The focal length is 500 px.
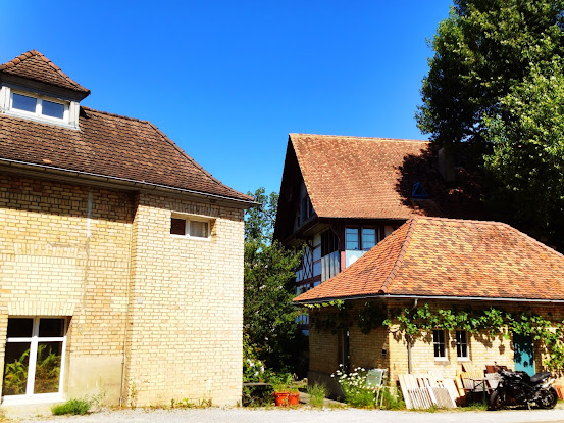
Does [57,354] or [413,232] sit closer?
[57,354]

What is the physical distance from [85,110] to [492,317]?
42.3 feet

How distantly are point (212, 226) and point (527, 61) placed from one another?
1559cm

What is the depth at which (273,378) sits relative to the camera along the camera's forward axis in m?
14.9

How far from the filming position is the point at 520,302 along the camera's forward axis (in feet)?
49.6

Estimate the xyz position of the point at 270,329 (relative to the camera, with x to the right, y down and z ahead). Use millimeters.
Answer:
(-425, 4410, 18726)

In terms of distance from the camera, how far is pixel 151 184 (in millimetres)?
11865

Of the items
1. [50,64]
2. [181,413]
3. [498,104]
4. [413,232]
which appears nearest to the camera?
[181,413]

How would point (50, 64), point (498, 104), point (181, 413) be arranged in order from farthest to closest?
point (498, 104)
point (50, 64)
point (181, 413)

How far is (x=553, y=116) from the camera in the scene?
60.2 feet

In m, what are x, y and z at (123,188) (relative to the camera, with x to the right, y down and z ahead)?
(-3.80, -0.55, 11.91)

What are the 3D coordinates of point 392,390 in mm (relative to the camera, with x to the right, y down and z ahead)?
(2912, 4740, 13348)

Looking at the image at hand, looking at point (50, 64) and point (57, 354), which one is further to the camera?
point (50, 64)

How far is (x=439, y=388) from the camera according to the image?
13.6 m

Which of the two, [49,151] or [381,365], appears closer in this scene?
[49,151]

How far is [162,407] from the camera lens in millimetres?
11295

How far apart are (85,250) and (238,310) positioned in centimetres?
420

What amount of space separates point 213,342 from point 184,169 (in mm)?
4688

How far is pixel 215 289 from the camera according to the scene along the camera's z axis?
42.2 ft

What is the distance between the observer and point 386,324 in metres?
13.7

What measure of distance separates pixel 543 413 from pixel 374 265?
6.00 meters

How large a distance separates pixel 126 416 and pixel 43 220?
456cm

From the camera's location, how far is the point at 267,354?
18.9 metres
